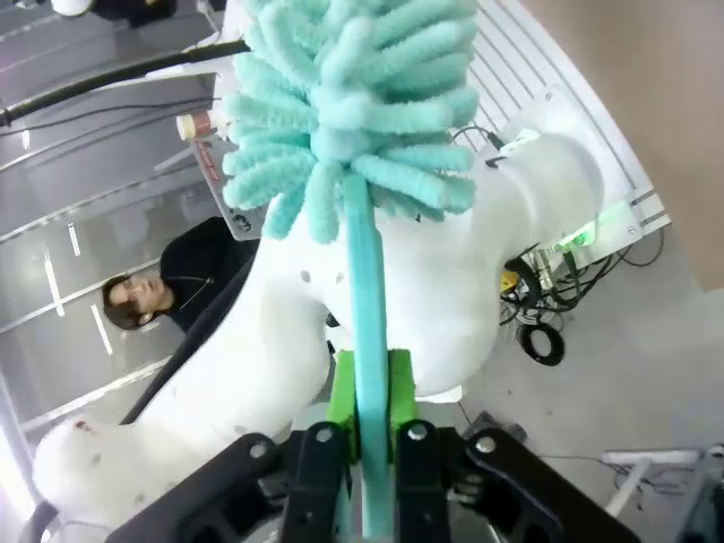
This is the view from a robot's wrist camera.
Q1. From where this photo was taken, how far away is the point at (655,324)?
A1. Around 1098mm

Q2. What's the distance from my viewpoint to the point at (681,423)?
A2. Around 1073mm

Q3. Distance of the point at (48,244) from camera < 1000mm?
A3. No

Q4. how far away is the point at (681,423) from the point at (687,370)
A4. Around 231mm

